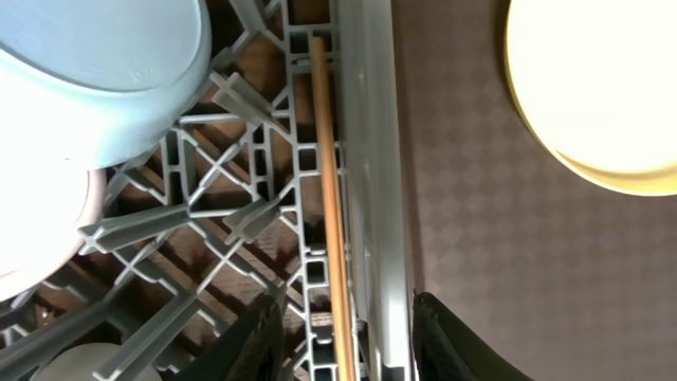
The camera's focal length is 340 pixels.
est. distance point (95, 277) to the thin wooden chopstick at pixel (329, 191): 15.8 cm.
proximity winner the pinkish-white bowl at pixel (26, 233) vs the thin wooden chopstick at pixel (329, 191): The pinkish-white bowl.
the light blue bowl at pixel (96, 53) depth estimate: 11.2 cm.
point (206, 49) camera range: 14.7 cm.
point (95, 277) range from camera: 21.2 cm.
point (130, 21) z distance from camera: 12.1 cm.
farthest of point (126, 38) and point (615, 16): Point (615, 16).
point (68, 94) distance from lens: 10.6 cm.
